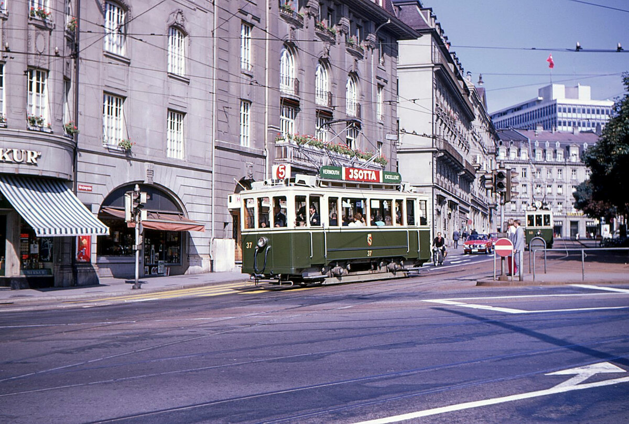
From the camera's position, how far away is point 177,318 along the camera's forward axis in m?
13.4

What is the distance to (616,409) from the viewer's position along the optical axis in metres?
6.22

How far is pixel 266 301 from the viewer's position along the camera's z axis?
1675 centimetres

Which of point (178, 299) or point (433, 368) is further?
point (178, 299)

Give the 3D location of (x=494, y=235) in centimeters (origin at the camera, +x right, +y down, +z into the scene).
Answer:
(1318, 169, 5228)

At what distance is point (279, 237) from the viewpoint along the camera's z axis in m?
20.5

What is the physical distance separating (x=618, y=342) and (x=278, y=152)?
2726 cm

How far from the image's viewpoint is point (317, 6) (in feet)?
132

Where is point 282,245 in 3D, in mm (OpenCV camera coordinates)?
(-922, 944, 20422)

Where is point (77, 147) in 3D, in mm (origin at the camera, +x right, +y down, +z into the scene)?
(-8242, -2240, 24812)

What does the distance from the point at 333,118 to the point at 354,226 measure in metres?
20.5

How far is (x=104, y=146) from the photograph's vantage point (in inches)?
1032

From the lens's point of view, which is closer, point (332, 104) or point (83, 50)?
point (83, 50)

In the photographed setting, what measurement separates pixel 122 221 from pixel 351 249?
10.0m

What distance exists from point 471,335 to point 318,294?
823 centimetres

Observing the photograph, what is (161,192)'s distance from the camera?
29.4 m

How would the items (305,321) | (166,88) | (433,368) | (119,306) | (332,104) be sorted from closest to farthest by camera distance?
(433,368)
(305,321)
(119,306)
(166,88)
(332,104)

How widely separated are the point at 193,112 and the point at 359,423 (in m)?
26.6

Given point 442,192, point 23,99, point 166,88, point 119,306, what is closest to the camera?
point 119,306

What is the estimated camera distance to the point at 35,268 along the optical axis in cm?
2350

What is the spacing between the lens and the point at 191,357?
29.9 feet

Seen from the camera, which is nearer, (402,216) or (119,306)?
(119,306)

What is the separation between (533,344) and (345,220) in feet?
41.0
